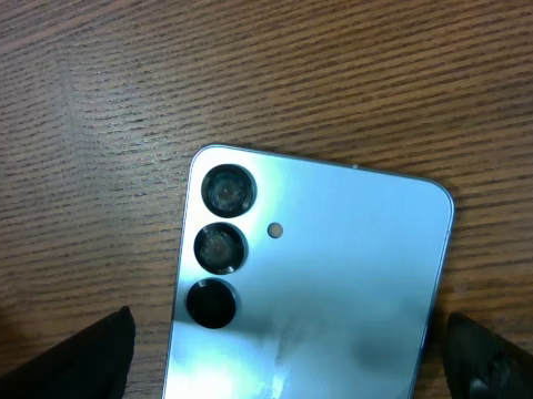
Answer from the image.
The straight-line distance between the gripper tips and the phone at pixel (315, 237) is 1.0 inches.
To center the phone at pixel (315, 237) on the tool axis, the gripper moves 0.3 inches to the right and 0.9 inches up.
